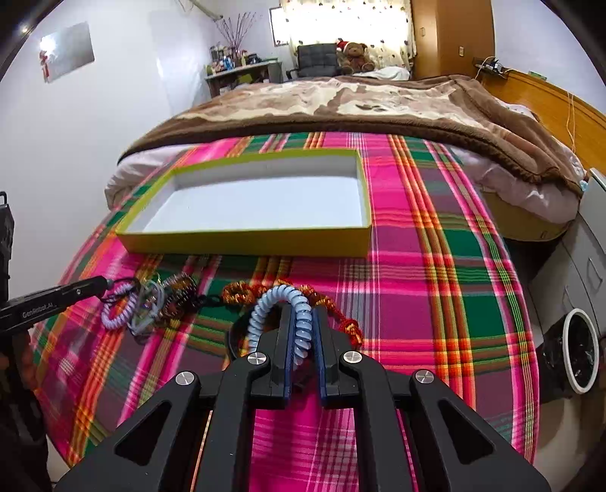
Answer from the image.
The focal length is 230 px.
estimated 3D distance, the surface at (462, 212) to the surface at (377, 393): 23.4 cm
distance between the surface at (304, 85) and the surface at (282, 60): 130.1 cm
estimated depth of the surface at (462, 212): 21.0 cm
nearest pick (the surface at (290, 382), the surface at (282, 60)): The surface at (290, 382)
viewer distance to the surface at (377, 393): 5.8 cm
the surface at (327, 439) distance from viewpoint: 10.2 cm
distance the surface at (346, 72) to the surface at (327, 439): 256.7 cm
